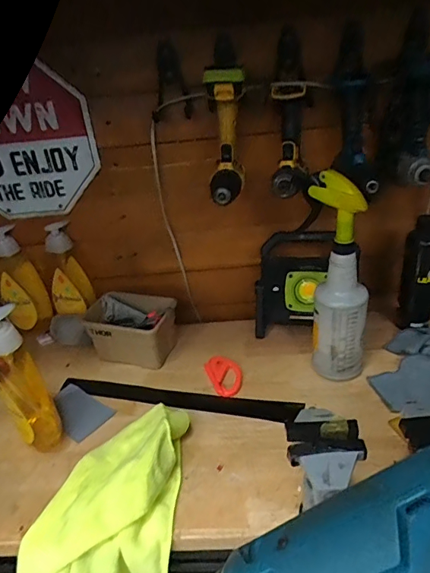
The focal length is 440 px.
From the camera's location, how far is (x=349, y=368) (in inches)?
28.54

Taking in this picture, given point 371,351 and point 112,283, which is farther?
point 112,283

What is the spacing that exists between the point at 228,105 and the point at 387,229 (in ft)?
1.173

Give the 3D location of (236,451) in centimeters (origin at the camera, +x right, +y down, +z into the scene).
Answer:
(3.1, 24.0, 64.3)

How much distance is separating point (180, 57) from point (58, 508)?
27.58 inches

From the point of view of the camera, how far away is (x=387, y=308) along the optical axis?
3.126 ft

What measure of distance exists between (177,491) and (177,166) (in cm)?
55.6

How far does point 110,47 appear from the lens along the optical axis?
0.727 metres

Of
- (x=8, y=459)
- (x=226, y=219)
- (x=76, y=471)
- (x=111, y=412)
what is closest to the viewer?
(x=76, y=471)

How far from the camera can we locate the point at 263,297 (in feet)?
2.752

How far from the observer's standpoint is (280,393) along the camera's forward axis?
0.731 metres

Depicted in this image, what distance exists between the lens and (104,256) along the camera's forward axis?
36.15 inches

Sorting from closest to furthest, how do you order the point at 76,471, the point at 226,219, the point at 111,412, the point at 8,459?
the point at 76,471, the point at 8,459, the point at 111,412, the point at 226,219

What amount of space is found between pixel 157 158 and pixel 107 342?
0.358 metres

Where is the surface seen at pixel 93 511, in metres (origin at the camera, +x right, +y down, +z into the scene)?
(-0.152, 0.281, 0.552)

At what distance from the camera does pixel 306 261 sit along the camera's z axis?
0.805 metres

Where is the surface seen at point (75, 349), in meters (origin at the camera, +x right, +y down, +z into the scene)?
(-0.274, 0.123, 0.869)

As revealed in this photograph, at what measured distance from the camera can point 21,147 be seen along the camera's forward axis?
812 mm

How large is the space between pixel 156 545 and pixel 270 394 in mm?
286

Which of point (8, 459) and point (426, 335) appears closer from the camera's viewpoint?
point (8, 459)

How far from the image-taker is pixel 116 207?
2.842 feet

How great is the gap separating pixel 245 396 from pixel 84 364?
31.6cm

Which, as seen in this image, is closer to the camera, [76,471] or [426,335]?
[76,471]
